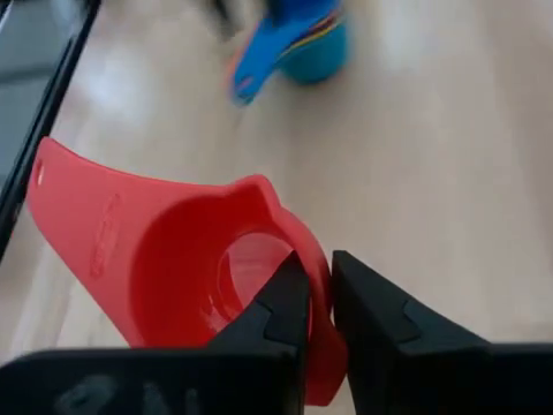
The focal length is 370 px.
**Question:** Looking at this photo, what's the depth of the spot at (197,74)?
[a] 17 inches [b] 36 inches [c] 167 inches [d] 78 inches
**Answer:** [a] 17 inches

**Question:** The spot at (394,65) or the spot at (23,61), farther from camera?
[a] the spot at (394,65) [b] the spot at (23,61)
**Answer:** [b] the spot at (23,61)

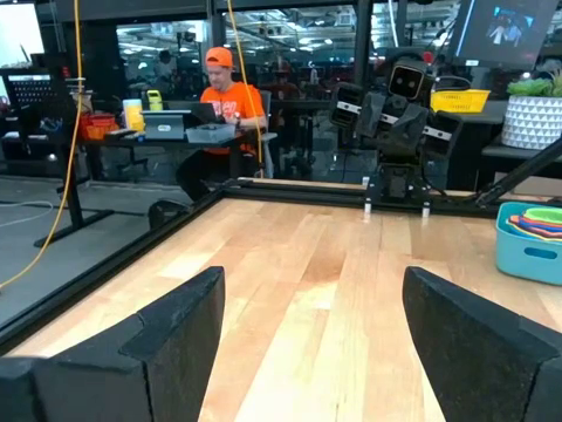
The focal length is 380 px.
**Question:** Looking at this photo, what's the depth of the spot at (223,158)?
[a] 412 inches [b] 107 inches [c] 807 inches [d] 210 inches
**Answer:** [b] 107 inches

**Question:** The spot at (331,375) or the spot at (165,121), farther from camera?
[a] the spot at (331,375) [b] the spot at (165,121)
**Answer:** [b] the spot at (165,121)

